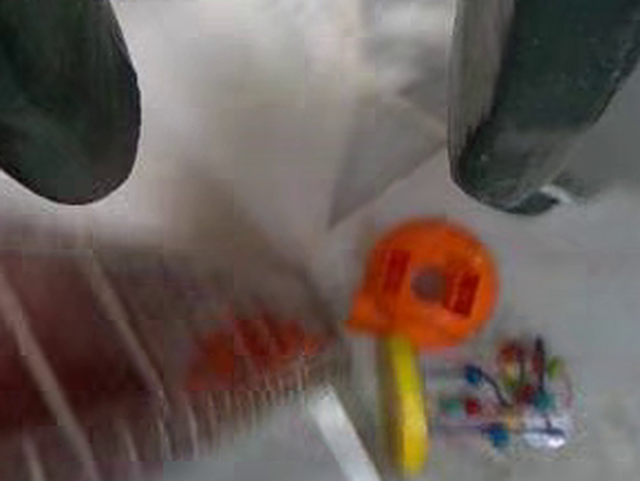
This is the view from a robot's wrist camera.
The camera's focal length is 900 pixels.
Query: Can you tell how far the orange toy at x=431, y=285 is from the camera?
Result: 61.7 centimeters
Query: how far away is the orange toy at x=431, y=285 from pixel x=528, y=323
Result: 7.5 centimeters
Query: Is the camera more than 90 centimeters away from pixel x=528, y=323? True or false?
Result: False
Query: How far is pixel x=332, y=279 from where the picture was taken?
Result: 64.4 centimeters
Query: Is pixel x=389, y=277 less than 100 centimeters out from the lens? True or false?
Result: True
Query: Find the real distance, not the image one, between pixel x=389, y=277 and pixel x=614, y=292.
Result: 16.0 centimeters
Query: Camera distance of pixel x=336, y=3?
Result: 68.6 centimeters
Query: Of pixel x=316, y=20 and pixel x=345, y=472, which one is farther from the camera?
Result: Pixel x=316, y=20
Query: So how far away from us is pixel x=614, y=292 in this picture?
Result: 62.2 centimeters
